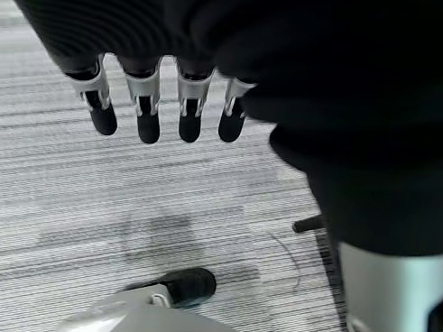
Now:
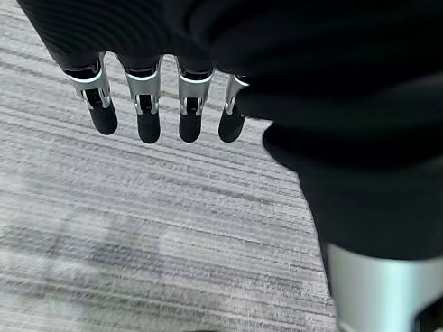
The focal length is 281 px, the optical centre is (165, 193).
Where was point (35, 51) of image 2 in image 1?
[7, 110]
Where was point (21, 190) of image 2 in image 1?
[38, 210]
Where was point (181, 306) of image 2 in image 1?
[166, 245]
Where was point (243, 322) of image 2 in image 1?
[208, 242]
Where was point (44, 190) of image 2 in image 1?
[53, 205]
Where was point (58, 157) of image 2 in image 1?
[53, 180]
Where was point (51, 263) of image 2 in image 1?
[75, 248]
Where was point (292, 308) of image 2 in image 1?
[238, 223]
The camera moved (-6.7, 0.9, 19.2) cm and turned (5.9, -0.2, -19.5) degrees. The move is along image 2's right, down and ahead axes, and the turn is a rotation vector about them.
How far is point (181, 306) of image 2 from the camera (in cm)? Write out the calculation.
In image 1: (166, 245)
Lens distortion: small
Without the rotation = (166, 245) rotated by (-5.9, 0.2, 19.5) degrees = (144, 272)
Disparity in x = 144 − 181 = -37 px
Pixels from centre = 144 − 165 = -21 px
Depth = (focal length × move right − pixels from centre × move ahead) / disparity = (281 × (-6.7) − (-21) × 19.2) / (-37) = (-1882.7 − (-403.2)) / (-37) = -1479.5 / (-37) = 40.0 cm
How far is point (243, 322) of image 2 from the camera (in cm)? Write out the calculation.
In image 1: (208, 242)
Lens distortion: small
Without the rotation = (208, 242) rotated by (-5.9, 0.2, 19.5) degrees = (186, 284)
Disparity in x = 186 − 243 = -57 px
Pixels from centre = 186 − 165 = 21 px
Depth = (focal length × move right − pixels from centre × move ahead) / disparity = (281 × (-6.7) − 21 × 19.2) / (-57) = (-1882.7 − 403.2) / (-57) = -2285.9 / (-57) = 40.1 cm
